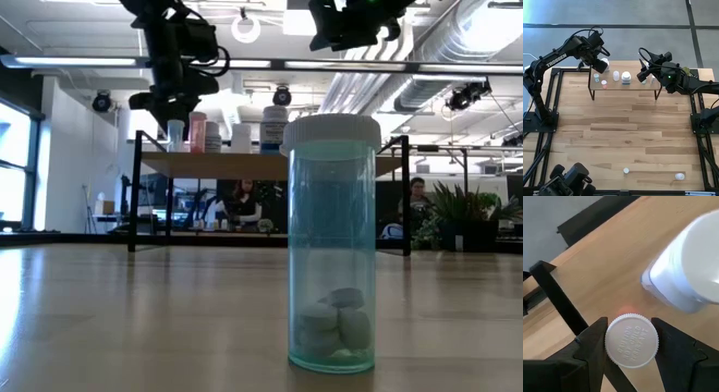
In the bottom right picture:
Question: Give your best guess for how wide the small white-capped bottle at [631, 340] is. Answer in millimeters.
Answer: 28 millimeters

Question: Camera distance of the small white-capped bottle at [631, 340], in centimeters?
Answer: 9.0 centimeters

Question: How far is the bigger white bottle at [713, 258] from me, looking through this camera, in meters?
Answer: 0.071 meters

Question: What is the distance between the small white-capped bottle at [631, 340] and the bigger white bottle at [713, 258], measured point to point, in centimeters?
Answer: 5.3 centimeters

